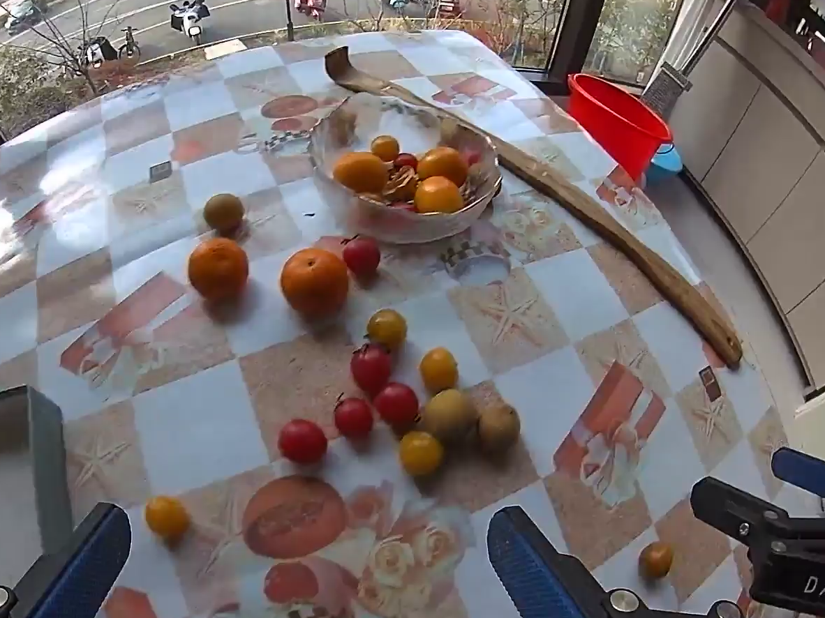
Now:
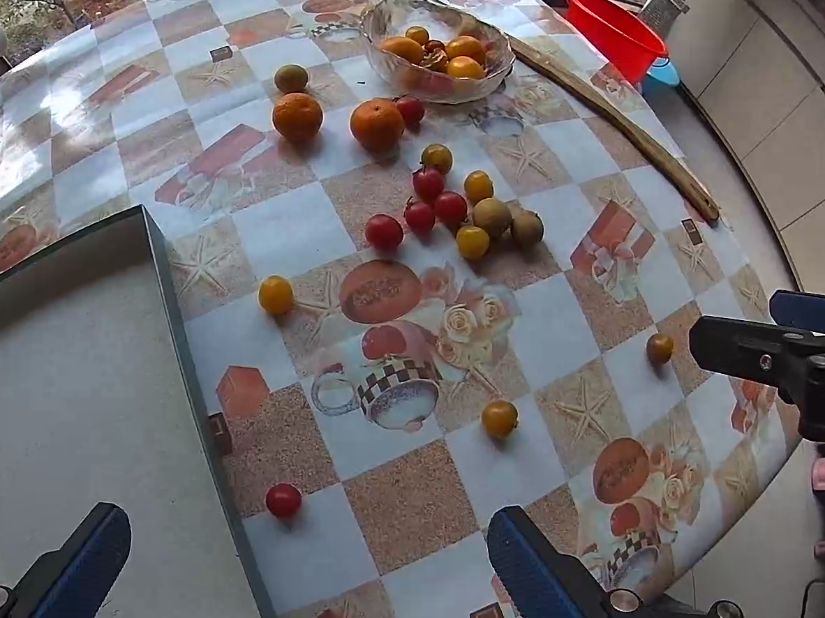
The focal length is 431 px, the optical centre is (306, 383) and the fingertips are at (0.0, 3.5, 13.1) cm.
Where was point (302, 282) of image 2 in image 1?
[200, 498]
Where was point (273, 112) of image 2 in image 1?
[188, 264]
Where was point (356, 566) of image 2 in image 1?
out of view
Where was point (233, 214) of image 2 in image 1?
[134, 398]
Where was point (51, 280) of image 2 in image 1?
out of view
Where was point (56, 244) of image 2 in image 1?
out of view
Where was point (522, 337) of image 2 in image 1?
[474, 570]
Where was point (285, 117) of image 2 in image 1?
[200, 272]
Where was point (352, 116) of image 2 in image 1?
[283, 270]
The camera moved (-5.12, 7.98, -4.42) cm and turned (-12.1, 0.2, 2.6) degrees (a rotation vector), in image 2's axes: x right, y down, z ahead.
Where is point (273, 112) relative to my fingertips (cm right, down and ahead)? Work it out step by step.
In image 1: (188, 264)
Lens distortion: significant, but it mostly cancels in the depth
Corrected for the turn = (188, 264) rotated by (12.1, -0.2, -2.6) degrees = (168, 164)
Parallax in x = 168 - 273 = -105 px
Pixels from centre = 168 - 306 = -138 px
Depth = (focal length * move right - pixels from centre * move ahead) / parallax = (431 * (-5.12) - (-138) * (-4.42)) / (-105) = (-2206.72 - 609.96) / (-105) = -2816.68 / (-105) = 26.8 cm
Right of the camera ~ -2.4 cm
Down from the camera ~ -19.7 cm
Offset = (right, down, depth) - fingertips = (-2.4, -19.7, 26.8) - (0.0, 3.5, 13.1) = (-2.4, -23.2, 13.7) cm
Between the fingers? no
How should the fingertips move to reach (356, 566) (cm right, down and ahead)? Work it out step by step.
In image 1: out of view, so can't triangulate
Depth by eye ~ 23.4 cm
Right of the camera ~ 2.9 cm
Down from the camera ~ 10.7 cm
Offset = (right, down, depth) - fingertips = (2.9, 10.7, 23.4) - (0.0, 3.5, 13.1) = (2.9, 7.2, 10.3) cm
Between the fingers? no
